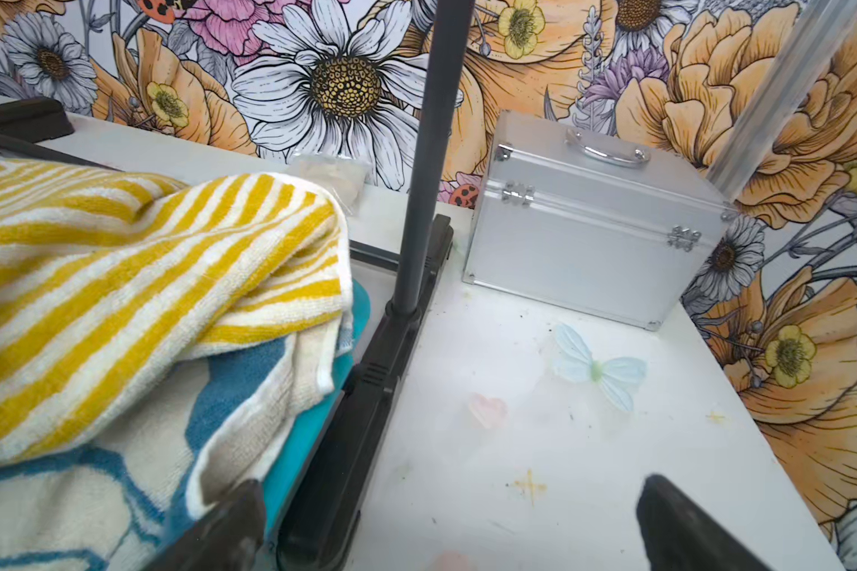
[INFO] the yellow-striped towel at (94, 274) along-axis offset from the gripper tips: 81 mm
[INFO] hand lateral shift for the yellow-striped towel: 155 mm left
